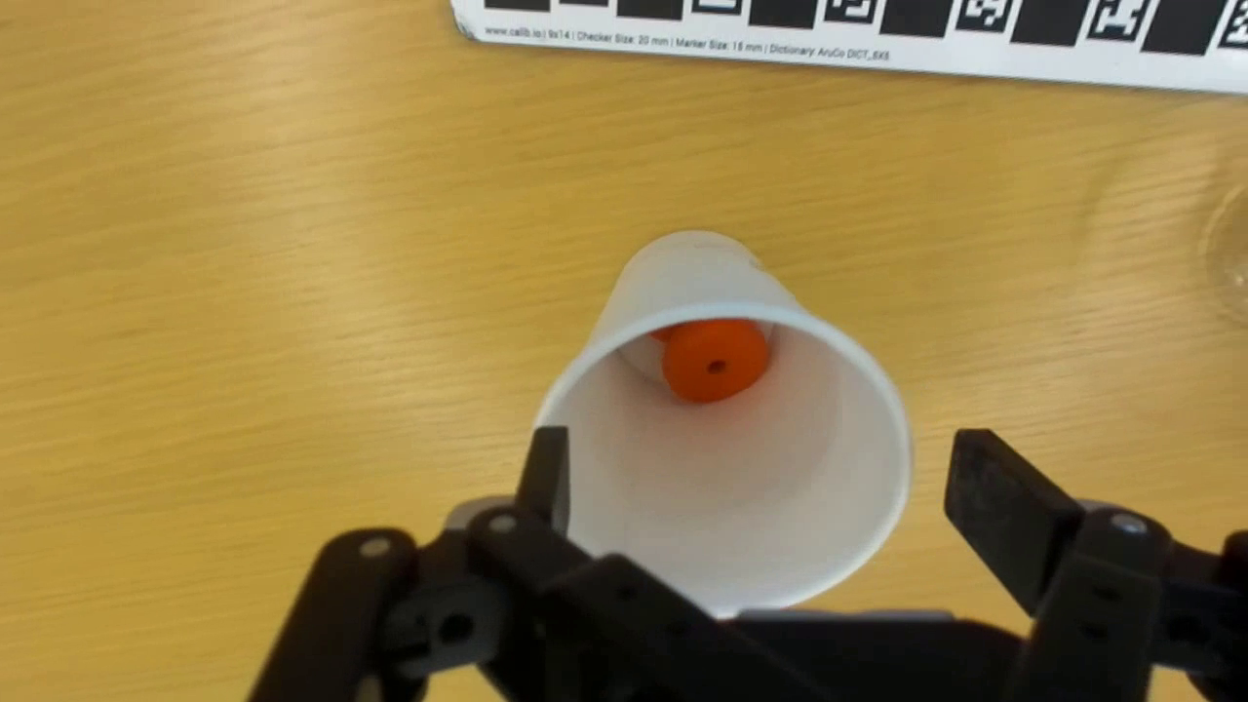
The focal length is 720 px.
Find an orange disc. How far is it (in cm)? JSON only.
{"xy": [718, 357], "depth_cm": 24.8}
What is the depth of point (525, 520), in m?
0.116
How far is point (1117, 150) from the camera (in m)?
0.237
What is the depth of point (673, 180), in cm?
24.4
